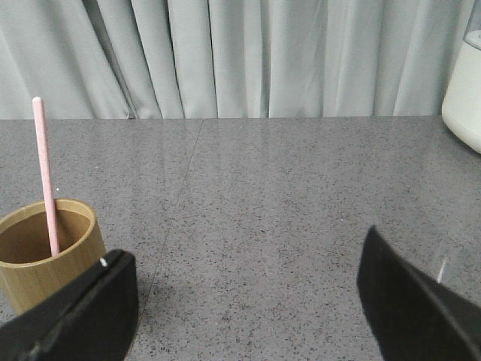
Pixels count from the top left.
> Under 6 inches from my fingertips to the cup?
no
